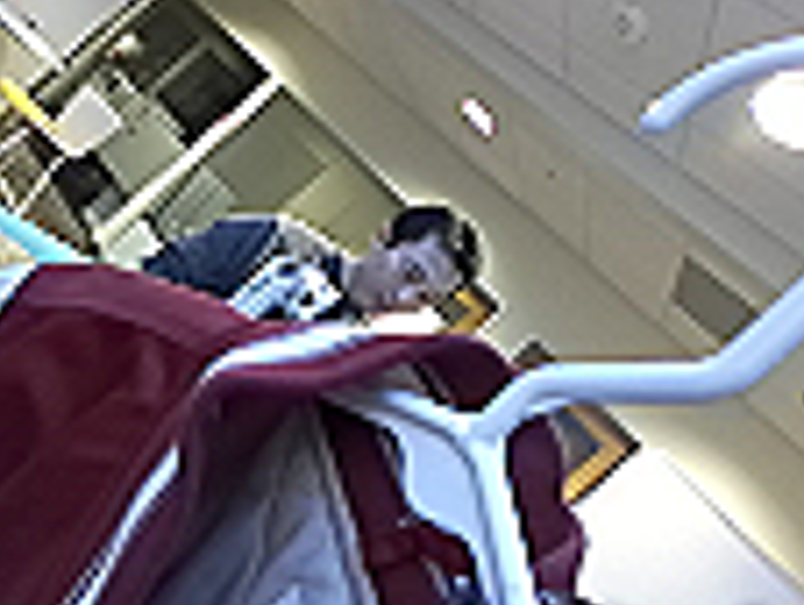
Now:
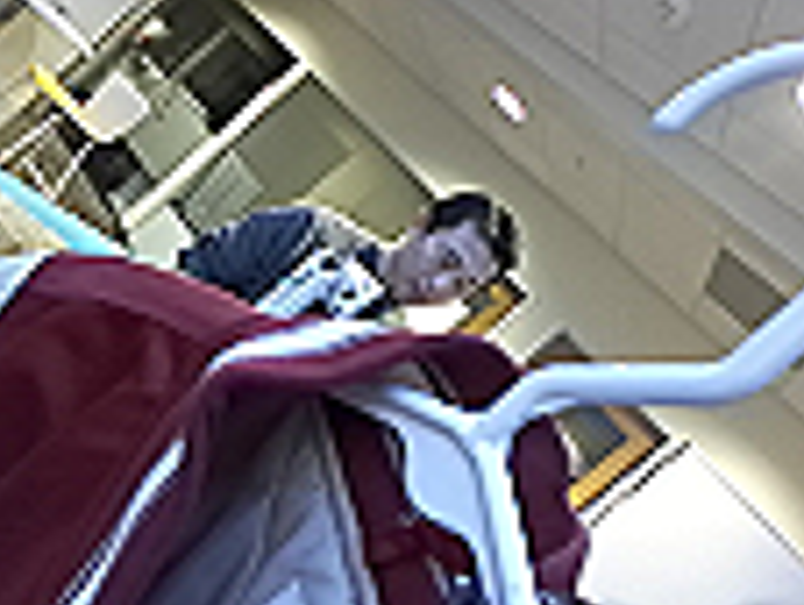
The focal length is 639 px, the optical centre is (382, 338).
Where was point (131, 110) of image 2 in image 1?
[102, 124]
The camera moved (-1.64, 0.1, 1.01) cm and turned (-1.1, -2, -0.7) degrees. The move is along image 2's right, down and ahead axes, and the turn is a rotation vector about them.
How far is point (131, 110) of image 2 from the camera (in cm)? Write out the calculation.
Same point in image 1: (102, 124)
Lens distortion: small
With the camera's turn undone = (102, 124) rotated by (1.1, 2, 0.7) degrees = (129, 110)
Shift in x = 129 − 131 = -2 px, too small to triangulate
Depth by eye ≈ 361.7 cm
